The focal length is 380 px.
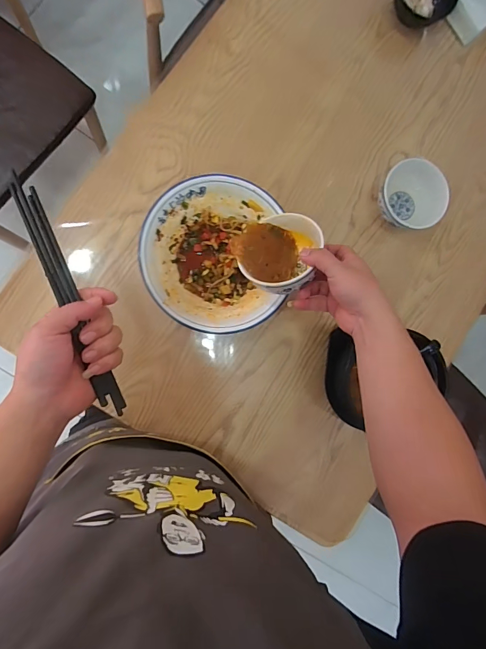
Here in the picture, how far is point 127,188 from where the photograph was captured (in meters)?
0.608

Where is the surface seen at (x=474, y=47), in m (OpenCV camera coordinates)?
(0.420, -0.503, 0.684)

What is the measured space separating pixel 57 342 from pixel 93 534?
6.62 inches

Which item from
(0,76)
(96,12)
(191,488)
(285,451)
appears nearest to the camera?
(191,488)

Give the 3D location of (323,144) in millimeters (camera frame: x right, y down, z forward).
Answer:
(139, -311, 653)

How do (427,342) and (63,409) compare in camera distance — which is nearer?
(63,409)

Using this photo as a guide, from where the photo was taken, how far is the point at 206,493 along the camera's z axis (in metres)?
0.343

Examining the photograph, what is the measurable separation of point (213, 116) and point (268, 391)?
467 mm

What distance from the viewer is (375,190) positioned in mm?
666

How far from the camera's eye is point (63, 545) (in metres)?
0.251

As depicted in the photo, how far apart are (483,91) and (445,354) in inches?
19.15

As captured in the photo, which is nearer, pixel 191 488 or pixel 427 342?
pixel 191 488

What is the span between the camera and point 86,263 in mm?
594

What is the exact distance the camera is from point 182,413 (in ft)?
2.024

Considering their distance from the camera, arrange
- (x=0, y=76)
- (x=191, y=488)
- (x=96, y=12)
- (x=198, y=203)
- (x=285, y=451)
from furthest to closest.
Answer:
(x=96, y=12)
(x=0, y=76)
(x=285, y=451)
(x=198, y=203)
(x=191, y=488)

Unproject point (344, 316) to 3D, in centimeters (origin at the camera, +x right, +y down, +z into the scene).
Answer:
(12.2, -0.9, 45.6)

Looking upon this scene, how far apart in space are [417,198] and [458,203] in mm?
110

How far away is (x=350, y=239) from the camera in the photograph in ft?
2.183

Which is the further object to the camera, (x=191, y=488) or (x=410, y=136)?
(x=410, y=136)

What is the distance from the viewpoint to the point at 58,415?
0.354 metres

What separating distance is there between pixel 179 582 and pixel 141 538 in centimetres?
4.7

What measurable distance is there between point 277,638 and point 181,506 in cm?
12.4

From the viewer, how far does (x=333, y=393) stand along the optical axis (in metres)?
0.622
